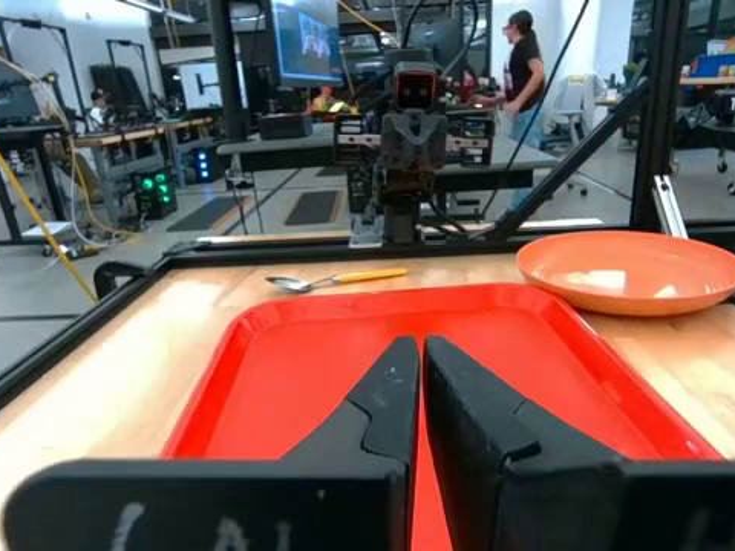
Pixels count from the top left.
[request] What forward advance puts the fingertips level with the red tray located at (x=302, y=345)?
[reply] 14.4 in
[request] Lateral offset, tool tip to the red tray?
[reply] 3.5 in left
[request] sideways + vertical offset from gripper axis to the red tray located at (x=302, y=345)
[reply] 3.5 in left, 7.2 in down
